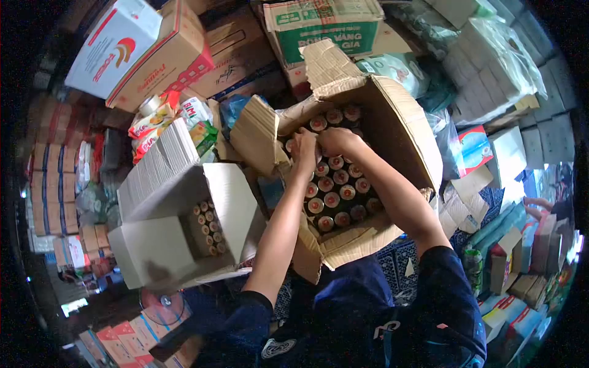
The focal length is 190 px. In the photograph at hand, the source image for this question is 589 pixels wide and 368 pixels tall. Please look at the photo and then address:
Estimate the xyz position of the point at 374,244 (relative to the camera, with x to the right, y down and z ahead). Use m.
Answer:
(0.177, 0.136, 0.400)

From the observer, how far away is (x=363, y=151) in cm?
33.8

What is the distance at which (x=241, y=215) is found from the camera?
17.07 inches

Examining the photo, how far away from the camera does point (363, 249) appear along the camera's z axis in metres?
0.40

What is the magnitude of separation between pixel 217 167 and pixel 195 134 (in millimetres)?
364

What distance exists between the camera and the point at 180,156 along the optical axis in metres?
0.41

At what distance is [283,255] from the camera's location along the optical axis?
13.46 inches

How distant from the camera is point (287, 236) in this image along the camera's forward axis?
35.2 centimetres

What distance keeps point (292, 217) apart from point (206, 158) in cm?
55.7

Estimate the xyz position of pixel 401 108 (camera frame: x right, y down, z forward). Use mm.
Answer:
(234, -176, 356)

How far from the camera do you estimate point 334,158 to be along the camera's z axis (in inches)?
22.69

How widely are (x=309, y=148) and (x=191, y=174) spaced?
0.64 meters

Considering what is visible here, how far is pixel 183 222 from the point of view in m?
0.77

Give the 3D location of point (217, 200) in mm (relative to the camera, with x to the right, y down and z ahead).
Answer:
(-185, 32, 400)

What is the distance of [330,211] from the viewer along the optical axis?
56.6 cm

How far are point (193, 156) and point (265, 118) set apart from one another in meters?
0.20
